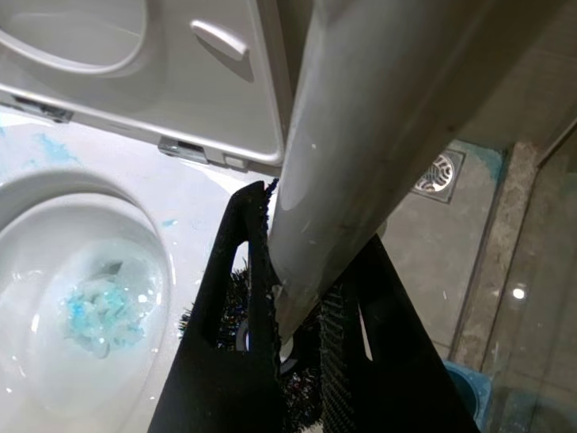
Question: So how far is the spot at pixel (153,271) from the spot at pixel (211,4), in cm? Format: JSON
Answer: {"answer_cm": 39.2}

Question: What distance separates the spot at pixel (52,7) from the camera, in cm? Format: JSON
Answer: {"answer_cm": 41.2}

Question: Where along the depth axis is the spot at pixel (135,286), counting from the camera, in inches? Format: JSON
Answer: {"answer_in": 25.5}

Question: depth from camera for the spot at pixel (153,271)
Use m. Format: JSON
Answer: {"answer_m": 0.639}

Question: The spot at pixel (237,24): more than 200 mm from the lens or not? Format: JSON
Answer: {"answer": true}

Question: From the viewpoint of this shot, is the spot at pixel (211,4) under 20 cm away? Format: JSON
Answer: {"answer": false}

